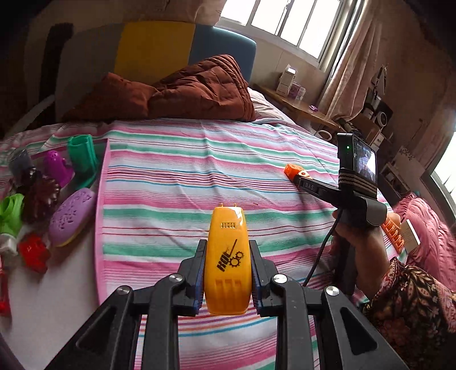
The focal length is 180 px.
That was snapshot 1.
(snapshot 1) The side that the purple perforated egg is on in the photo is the left.
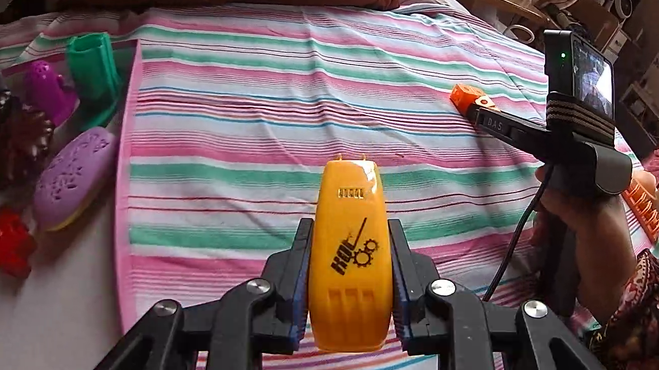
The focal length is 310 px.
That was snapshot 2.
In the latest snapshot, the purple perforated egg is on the left.
